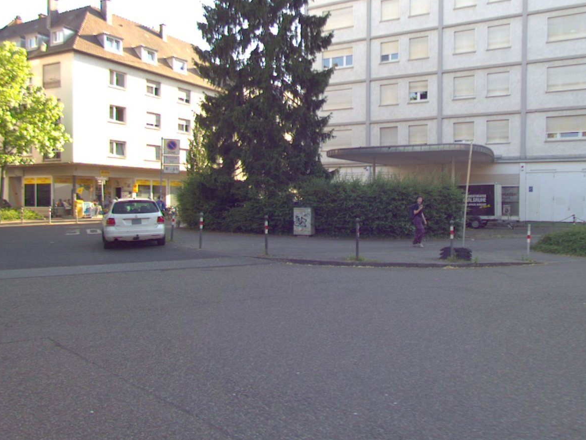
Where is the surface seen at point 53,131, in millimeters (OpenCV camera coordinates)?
(-16536, -5954, 35971)

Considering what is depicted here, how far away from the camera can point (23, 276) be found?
34.2 feet

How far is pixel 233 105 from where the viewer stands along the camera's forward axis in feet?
68.6

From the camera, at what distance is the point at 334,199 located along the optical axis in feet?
62.0

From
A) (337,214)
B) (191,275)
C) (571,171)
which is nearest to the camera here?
(191,275)

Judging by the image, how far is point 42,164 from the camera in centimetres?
4084

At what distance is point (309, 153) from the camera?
21378 millimetres

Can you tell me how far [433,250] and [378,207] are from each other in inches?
177

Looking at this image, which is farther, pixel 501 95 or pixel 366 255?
pixel 501 95

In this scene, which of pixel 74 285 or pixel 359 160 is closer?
pixel 74 285

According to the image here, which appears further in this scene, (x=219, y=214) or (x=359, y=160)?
(x=359, y=160)

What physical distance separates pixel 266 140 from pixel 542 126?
713 inches

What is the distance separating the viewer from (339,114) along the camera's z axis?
3604cm

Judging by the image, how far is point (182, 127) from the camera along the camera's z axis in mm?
50323

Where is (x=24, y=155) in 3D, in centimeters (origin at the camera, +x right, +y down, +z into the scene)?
(-1865, -441, 3654)

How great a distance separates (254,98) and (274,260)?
10.2 m

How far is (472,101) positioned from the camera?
3081cm

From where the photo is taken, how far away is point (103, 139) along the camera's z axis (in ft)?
135

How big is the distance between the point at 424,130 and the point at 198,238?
20.5 meters

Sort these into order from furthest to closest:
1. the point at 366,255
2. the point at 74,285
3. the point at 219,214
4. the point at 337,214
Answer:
the point at 219,214, the point at 337,214, the point at 366,255, the point at 74,285

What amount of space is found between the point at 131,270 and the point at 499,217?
71.8 feet

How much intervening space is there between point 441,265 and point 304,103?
1129cm

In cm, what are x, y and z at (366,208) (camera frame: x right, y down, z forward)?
(283, -41, 1870)
